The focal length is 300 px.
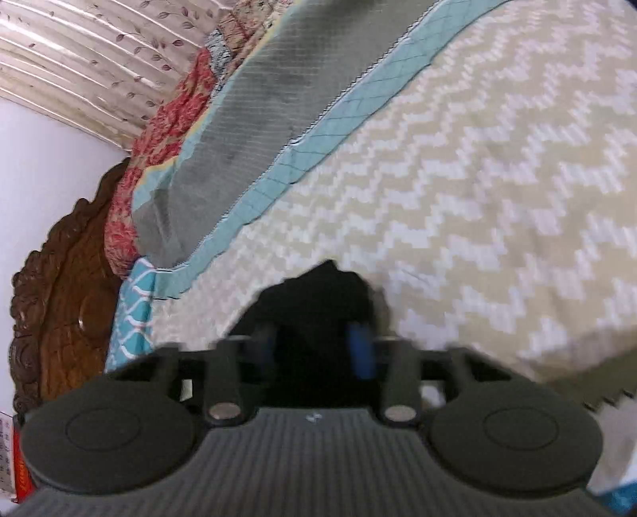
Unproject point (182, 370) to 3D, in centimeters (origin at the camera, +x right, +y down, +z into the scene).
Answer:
(-3.9, 3.3, 7.7)

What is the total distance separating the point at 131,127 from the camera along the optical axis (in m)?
1.178

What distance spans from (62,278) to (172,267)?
0.576 metres

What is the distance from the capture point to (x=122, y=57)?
0.855 m

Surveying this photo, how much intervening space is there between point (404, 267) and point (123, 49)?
55.03 inches

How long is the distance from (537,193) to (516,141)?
4.4 cm

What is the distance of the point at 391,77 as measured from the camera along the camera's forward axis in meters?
0.286

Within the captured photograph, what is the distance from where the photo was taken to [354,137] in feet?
1.045

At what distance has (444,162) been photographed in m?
0.206

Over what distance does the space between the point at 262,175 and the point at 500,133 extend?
0.400 m

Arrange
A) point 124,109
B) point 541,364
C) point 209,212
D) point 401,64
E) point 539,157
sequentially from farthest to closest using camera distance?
point 124,109, point 209,212, point 401,64, point 539,157, point 541,364

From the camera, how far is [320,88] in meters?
0.417

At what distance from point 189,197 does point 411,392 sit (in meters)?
0.768

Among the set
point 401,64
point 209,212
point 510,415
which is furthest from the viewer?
point 209,212

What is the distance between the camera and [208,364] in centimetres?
7.7

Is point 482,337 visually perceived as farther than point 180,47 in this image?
No

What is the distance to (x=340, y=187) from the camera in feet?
1.020

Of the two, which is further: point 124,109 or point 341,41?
point 124,109

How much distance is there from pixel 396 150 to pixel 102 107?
1.507 metres

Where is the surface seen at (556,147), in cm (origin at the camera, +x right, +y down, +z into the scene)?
(14.6, -6.8, 12.7)

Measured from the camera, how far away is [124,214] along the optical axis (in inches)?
33.80

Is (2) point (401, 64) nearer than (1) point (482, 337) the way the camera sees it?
No

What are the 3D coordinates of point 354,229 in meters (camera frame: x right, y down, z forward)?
(0.035, -0.028, 0.274)
